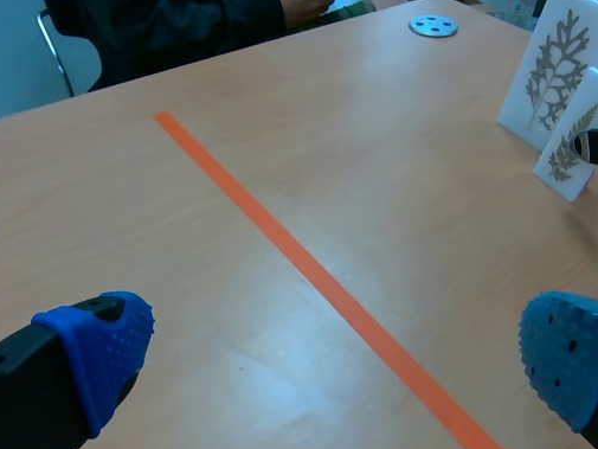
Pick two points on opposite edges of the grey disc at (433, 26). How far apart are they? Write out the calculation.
Physical size ≈ 7.1 cm
Endpoints: (410, 26), (457, 26)
Size in the image = 457 - 410 = 47 px
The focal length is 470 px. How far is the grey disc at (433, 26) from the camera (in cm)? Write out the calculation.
Depth = focal length × physical size / size in the image = 470 × 7.1 / 47 = 71.0 cm
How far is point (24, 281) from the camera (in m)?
0.380
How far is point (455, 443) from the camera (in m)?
0.304
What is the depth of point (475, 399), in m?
0.324
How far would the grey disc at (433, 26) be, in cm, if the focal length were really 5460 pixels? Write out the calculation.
Depth = focal length × physical size / size in the image = 5460 × 7.1 / 47 = 824.8 cm
